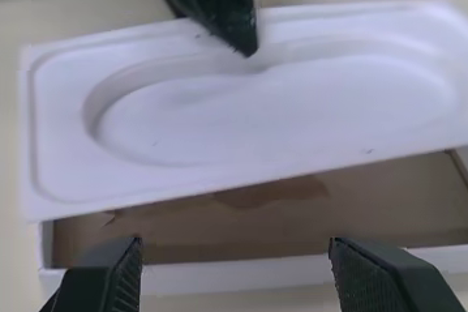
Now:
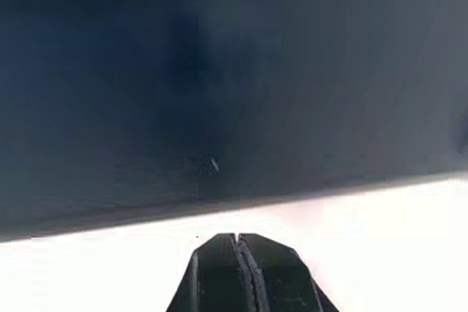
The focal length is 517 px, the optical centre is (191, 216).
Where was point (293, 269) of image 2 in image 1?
on the gripper
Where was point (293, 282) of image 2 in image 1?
on the gripper
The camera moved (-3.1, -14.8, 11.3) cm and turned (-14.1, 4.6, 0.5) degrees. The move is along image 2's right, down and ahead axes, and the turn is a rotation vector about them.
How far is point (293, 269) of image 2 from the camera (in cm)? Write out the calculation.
Same point in image 1: it moves with the camera, so can't triangulate
Depth ≈ 7.7 cm
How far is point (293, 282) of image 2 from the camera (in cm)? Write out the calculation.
Same point in image 1: it moves with the camera, so can't triangulate
Depth ≈ 7.4 cm
